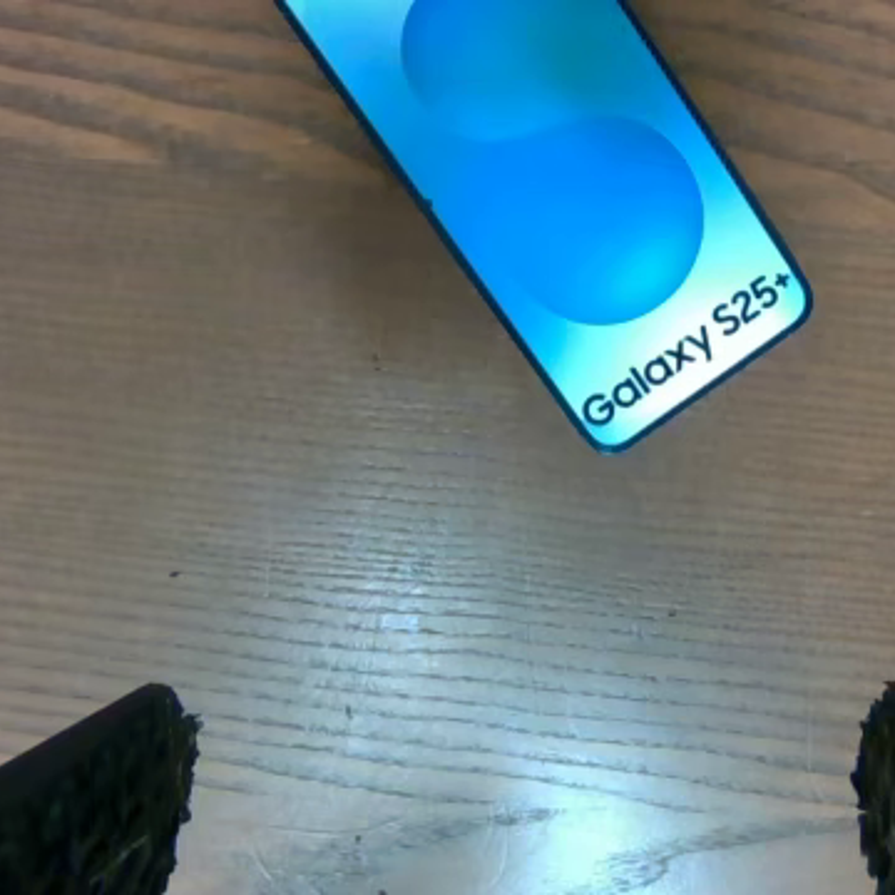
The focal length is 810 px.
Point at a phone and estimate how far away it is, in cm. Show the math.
Position in the image: (523, 110)
Edges: (441, 233), (669, 72)
Apparent size = sqrt((669 - 441)^2 + (233 - 72)^2) = 279 px
True size: about 7.3 cm
Distance from the camera = focal length * true size / apparent size = 810 * 7.3 / 279 = 21.2 cm
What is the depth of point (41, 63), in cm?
21.1
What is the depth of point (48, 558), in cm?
22.8
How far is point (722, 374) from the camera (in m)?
0.22
